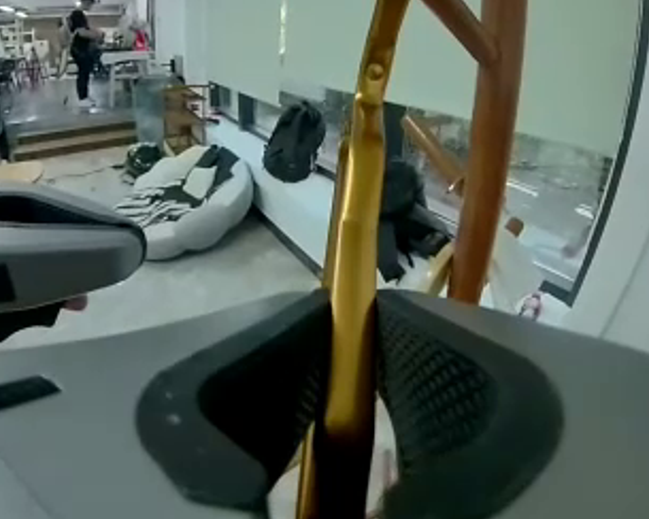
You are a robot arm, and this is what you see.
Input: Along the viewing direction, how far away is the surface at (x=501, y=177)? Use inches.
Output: 8.4 inches
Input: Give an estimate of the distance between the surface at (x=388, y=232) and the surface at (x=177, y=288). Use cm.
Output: 113.7 centimeters
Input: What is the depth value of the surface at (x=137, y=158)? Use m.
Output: 2.583 meters
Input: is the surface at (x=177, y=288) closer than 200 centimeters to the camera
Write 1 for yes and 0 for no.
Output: 1
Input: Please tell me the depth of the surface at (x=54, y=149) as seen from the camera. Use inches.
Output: 116.1 inches
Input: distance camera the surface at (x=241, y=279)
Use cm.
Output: 174.0 centimeters
